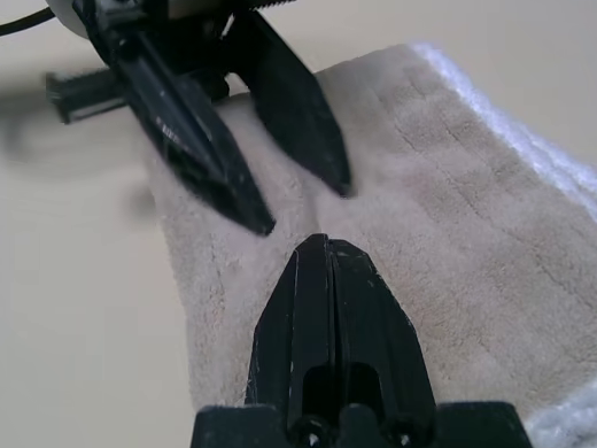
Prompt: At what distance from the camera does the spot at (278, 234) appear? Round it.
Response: 5 in

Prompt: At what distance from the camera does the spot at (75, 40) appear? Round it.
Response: 11 in

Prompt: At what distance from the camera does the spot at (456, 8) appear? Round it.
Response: 12 in

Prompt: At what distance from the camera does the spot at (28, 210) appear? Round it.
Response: 7 in

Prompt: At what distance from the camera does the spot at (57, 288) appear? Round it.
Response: 6 in

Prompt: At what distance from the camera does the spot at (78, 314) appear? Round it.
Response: 6 in

